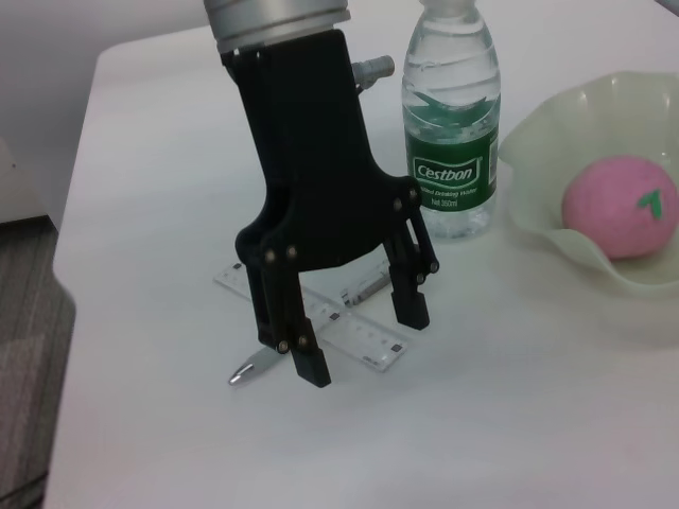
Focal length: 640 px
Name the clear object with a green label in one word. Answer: Bottle
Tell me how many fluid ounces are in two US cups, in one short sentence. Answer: Two US cups hold 16 US fluid ounces.
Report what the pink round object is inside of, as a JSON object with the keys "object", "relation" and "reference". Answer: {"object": "pink round object", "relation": "in", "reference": "pale green wavy-edged dish"}
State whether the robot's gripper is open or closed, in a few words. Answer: It is open.
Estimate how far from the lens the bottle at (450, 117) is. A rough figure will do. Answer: ~377 millimeters.
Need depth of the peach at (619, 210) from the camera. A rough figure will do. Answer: ~375 millimeters.
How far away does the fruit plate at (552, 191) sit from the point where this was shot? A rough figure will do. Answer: ~430 millimeters.
